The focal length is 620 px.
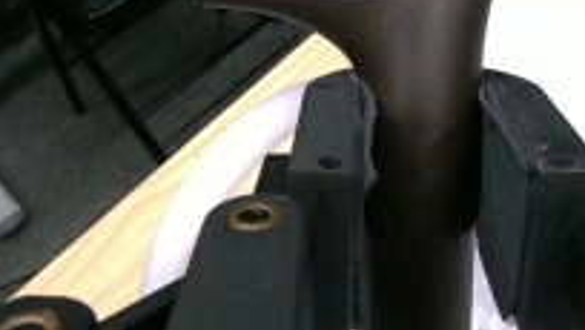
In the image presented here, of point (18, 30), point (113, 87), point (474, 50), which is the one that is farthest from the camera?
point (18, 30)

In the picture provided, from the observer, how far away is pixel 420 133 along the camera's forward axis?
0.318ft

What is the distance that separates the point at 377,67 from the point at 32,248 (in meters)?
1.246

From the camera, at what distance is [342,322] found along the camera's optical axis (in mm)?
86

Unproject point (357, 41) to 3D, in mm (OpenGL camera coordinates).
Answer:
(10, 20, -97)

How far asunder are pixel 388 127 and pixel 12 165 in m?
1.430

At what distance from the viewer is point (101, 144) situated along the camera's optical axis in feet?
4.474

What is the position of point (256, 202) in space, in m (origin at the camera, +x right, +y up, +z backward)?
(-0.004, -0.004, -0.078)

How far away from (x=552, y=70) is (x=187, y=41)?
1.262 meters

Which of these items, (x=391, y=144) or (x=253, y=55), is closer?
(x=391, y=144)

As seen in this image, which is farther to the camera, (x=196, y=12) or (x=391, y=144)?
(x=196, y=12)

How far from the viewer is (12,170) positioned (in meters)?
1.383

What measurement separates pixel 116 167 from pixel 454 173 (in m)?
1.268

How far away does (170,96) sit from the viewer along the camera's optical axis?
1355 millimetres

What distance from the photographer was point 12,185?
1.356 metres

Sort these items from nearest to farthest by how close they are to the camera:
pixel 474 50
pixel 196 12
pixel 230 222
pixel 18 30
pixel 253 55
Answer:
1. pixel 230 222
2. pixel 474 50
3. pixel 253 55
4. pixel 196 12
5. pixel 18 30

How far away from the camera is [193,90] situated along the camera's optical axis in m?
1.362

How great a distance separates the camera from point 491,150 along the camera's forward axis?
0.300ft

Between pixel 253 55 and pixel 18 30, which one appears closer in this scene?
pixel 253 55

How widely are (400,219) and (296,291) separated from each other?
0.131 feet

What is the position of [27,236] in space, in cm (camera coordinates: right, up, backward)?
(-49.3, -13.2, -125.2)

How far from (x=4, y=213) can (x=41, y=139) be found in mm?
228

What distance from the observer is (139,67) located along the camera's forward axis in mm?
1469
